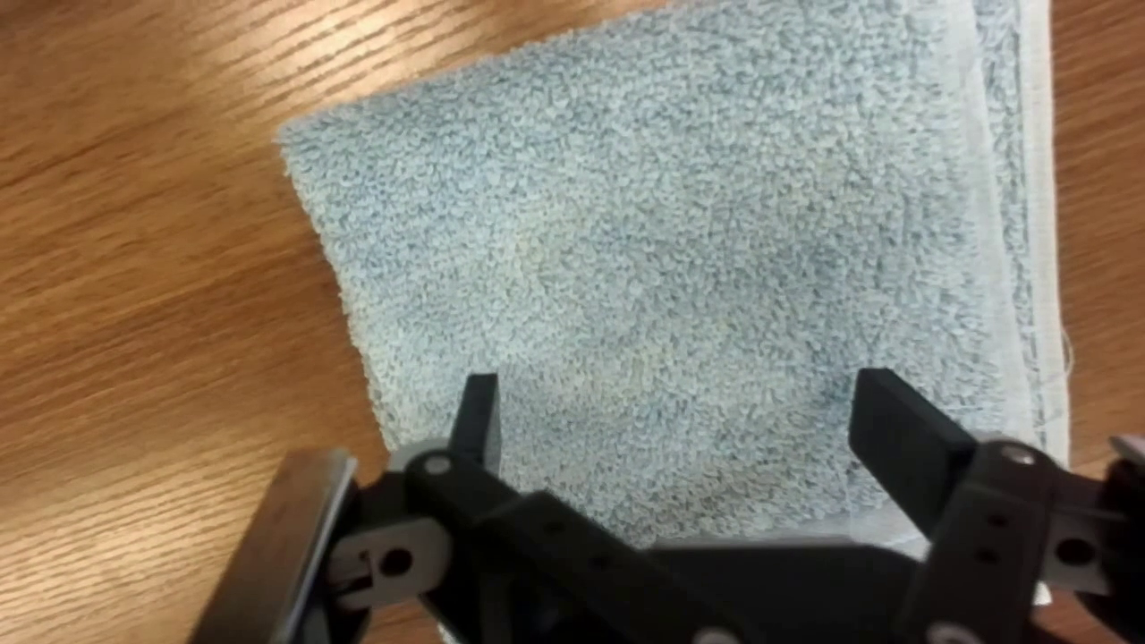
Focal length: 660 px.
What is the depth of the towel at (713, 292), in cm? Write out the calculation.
Physical size ≈ 18.9 cm
Opposite edges: (370, 395), (1024, 199)
Size in the image = √((1024 - 370)² + (395 - 199)²) = 683 px
Depth = focal length × physical size / size in the image = 660 × 18.9 / 683 = 18.3 cm
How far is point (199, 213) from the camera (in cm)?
18.8
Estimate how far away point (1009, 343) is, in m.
0.182
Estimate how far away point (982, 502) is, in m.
0.096
